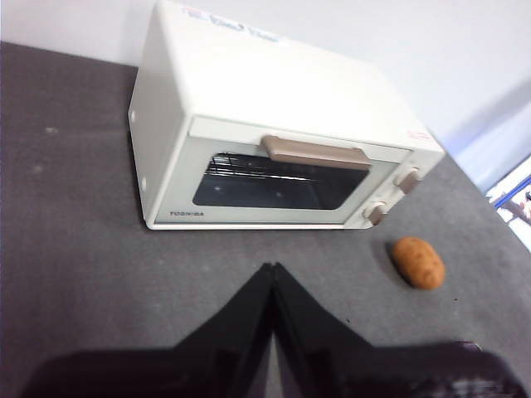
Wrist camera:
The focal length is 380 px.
Input: What distance separates the oven from the camera in inches? Return JSON.
Output: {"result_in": 14.5}
